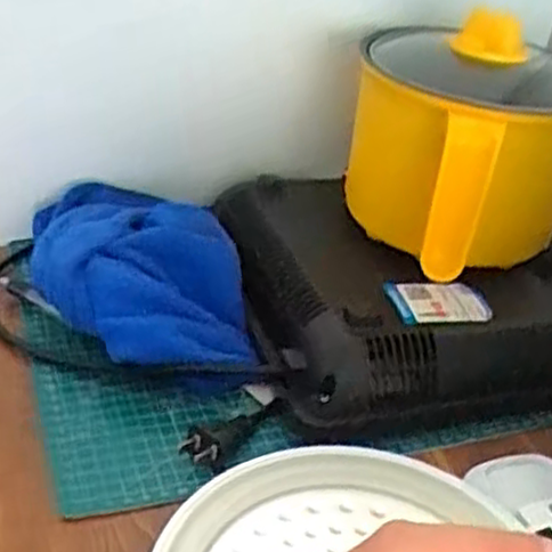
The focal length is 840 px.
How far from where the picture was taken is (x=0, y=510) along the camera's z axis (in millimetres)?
447

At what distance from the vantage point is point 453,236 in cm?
52.5

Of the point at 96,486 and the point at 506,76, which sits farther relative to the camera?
the point at 506,76

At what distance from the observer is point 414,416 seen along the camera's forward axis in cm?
54.1

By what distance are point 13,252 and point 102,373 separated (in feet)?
0.58

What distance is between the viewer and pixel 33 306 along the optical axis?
586mm

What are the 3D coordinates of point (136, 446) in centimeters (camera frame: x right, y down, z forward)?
(-8.0, 9.8, 48.6)

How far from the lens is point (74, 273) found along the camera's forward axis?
0.55m

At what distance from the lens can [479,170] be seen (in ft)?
1.66

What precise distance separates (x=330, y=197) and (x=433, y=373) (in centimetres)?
17.1

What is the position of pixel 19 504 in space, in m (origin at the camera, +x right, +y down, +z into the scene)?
(-0.137, 0.122, 0.452)

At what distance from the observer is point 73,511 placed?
0.45 m

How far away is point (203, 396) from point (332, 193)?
20.3cm

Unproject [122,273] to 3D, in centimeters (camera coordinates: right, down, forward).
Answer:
(-10.1, -0.2, 55.9)

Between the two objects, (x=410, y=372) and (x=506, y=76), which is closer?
(x=410, y=372)

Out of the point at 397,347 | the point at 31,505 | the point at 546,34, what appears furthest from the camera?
the point at 546,34

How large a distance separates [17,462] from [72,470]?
3.4 centimetres

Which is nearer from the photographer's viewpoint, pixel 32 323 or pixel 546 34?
pixel 32 323

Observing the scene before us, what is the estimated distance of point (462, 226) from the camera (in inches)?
20.56

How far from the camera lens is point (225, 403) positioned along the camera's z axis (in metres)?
0.53

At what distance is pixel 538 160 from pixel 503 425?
17.3cm

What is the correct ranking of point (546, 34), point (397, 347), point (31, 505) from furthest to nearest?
point (546, 34), point (397, 347), point (31, 505)

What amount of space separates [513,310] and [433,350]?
0.209 feet
